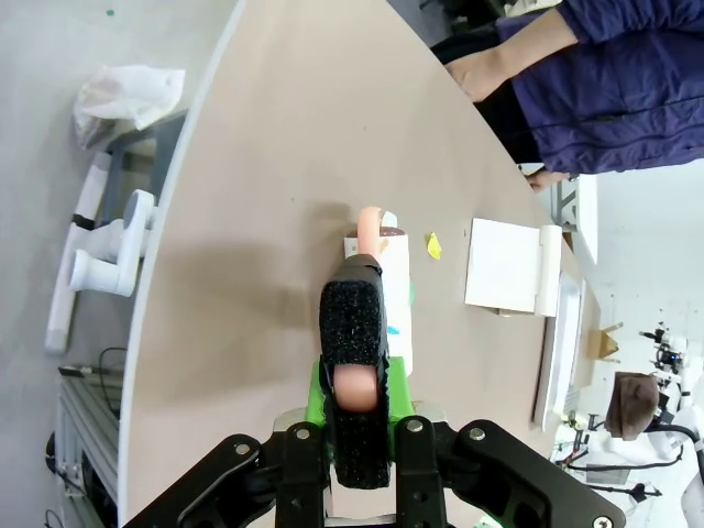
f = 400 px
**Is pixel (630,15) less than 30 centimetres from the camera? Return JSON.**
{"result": false}

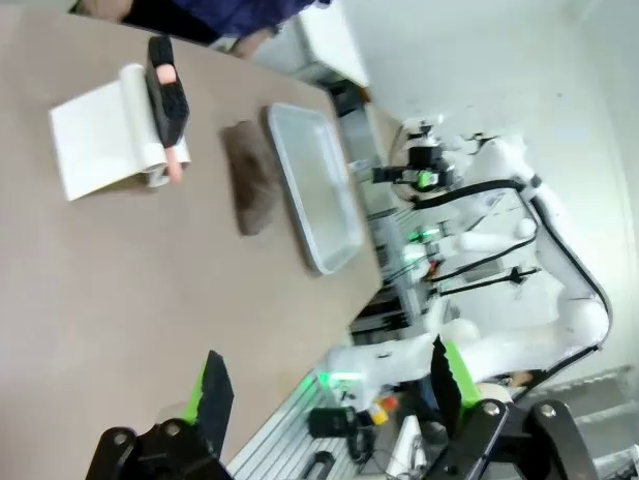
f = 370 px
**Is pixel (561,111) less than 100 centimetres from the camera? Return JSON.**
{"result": false}

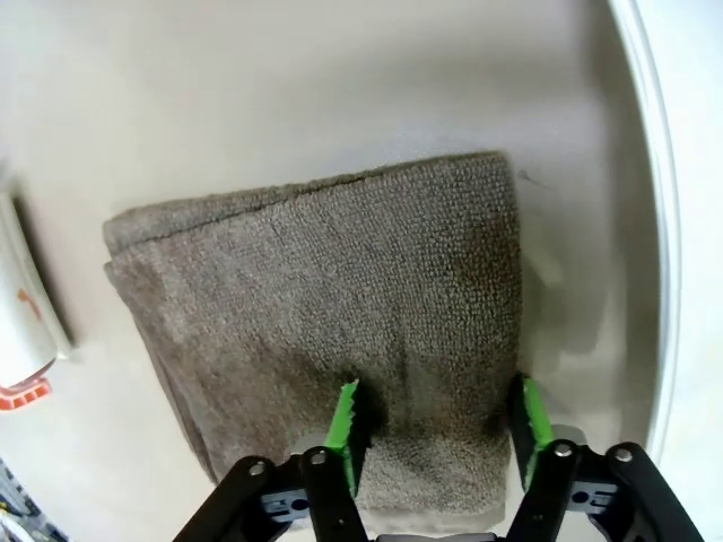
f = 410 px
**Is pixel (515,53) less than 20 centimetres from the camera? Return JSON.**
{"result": true}

